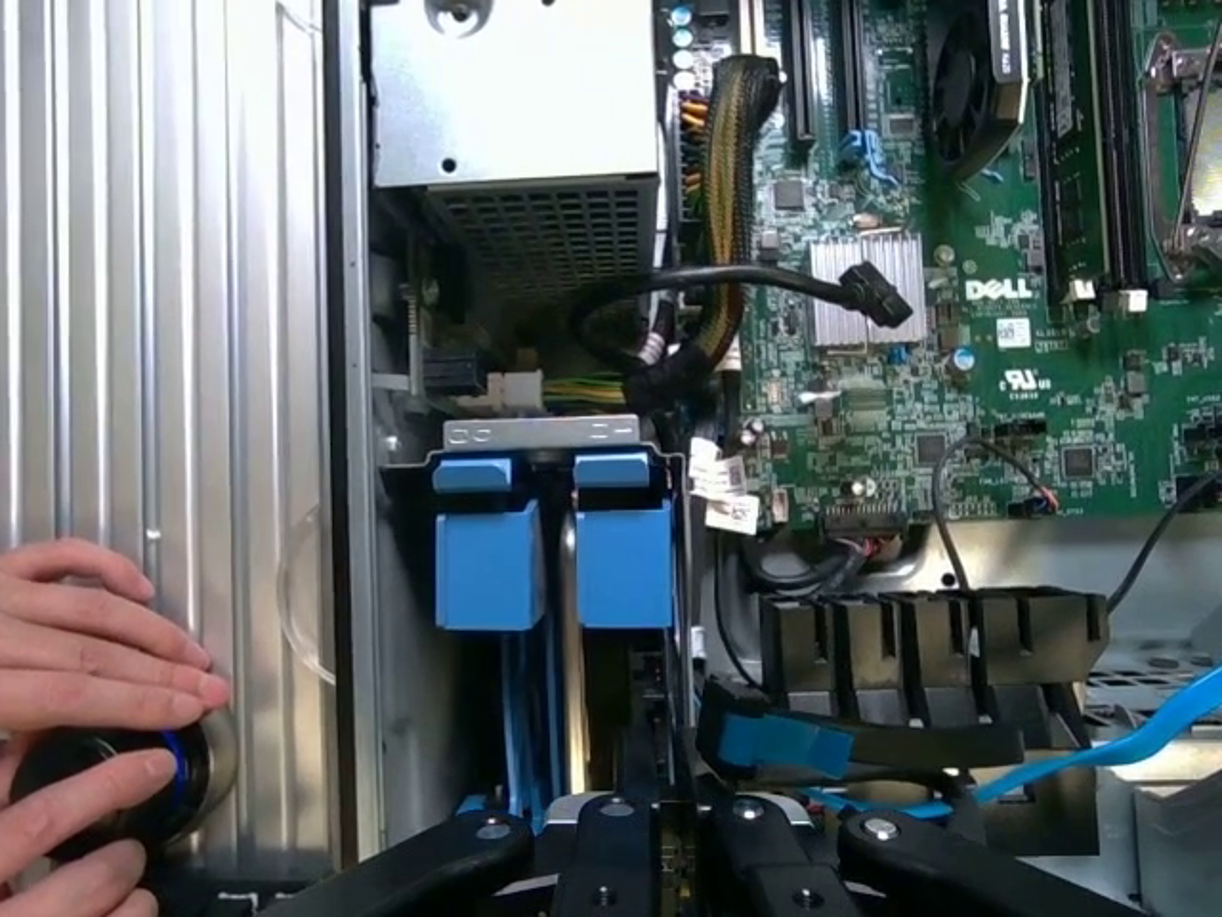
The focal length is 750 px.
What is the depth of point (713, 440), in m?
0.259
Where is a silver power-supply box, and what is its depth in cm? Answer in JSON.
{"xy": [516, 104], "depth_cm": 16.6}
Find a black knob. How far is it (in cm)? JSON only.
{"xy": [205, 753], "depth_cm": 31.9}
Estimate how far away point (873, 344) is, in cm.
30.8
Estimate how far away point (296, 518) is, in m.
0.341
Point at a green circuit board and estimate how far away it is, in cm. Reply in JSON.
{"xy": [1114, 386], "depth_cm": 30.5}
